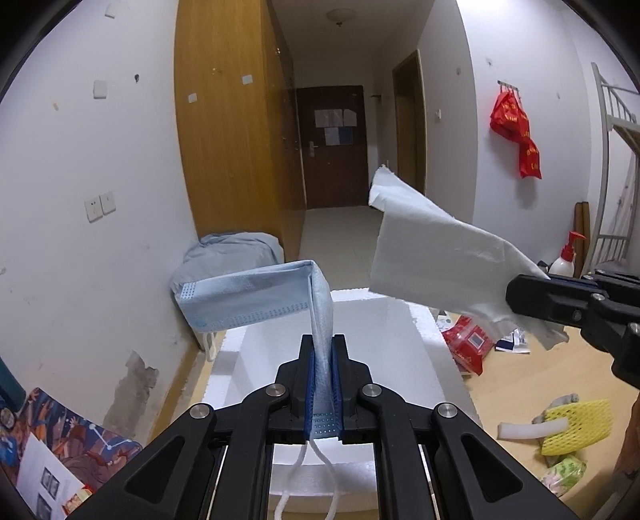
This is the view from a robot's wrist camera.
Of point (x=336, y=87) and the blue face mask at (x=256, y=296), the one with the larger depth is point (x=336, y=87).
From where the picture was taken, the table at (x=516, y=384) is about 261 millimetres away.
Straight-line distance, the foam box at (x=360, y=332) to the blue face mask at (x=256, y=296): 130 millimetres.
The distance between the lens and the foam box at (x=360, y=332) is 239 millimetres.
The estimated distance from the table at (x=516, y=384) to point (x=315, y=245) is 2486 millimetres.
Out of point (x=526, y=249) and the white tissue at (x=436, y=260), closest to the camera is the white tissue at (x=436, y=260).
